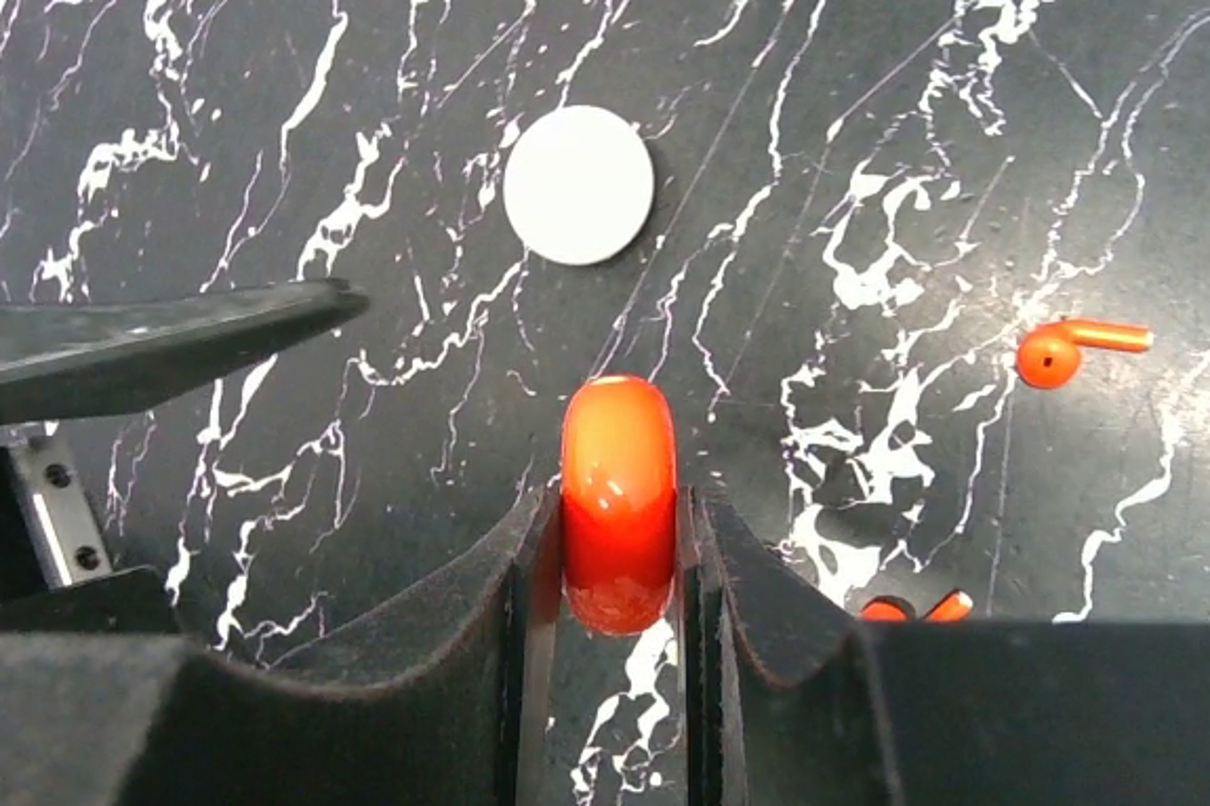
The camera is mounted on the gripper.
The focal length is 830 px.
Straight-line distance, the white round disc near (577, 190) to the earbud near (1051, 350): 5.8 in.
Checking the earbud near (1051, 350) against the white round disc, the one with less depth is the earbud.
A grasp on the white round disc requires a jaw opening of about 1.9 in.
